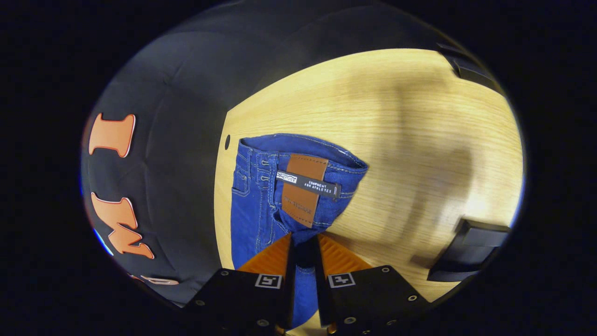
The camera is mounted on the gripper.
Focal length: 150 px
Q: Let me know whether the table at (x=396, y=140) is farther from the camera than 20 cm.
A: No
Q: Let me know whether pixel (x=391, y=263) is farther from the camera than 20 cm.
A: No
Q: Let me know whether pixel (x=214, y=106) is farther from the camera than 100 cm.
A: No
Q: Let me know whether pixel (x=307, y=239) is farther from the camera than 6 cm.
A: Yes
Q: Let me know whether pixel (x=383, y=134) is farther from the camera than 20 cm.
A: No
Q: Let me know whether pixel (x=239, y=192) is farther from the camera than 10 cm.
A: Yes
